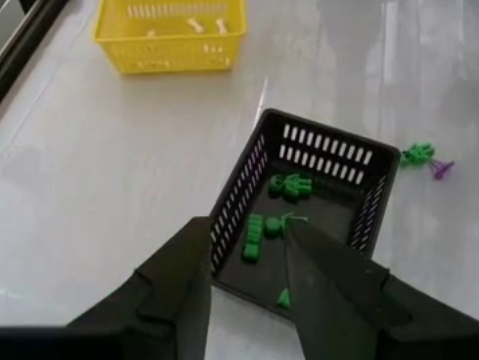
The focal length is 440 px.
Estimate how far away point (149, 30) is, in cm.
50.3
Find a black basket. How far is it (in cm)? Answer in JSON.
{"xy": [349, 163], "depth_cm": 35.6}
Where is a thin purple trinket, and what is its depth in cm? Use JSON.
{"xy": [442, 168], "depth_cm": 37.8}
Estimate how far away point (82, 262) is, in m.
0.35
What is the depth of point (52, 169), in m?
0.41
